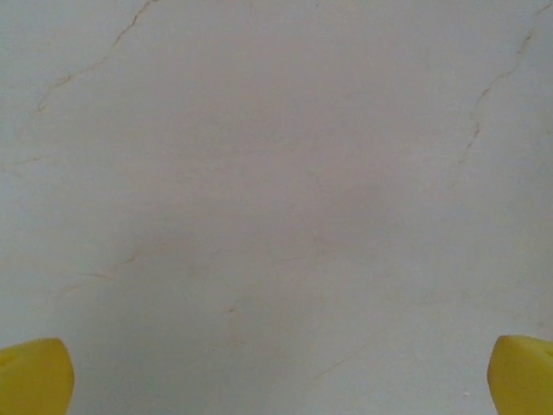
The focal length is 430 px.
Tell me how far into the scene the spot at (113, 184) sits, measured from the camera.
161 mm.
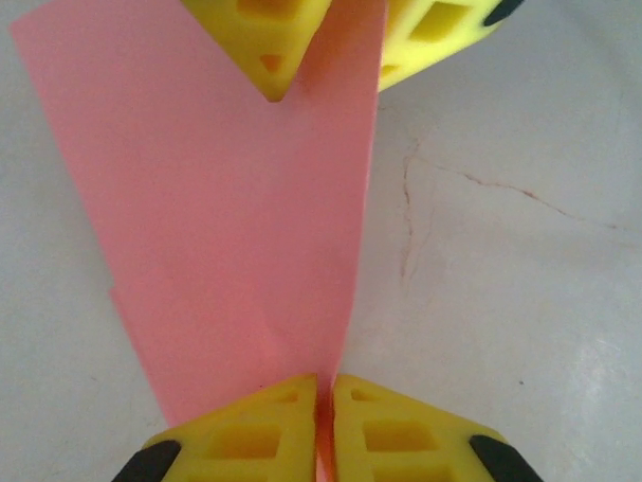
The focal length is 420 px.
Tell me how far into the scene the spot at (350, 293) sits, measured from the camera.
107 mm.
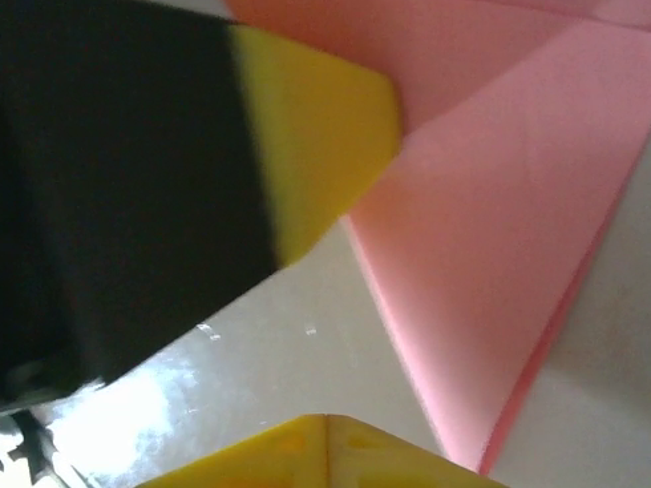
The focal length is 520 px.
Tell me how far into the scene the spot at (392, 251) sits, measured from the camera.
115 mm.
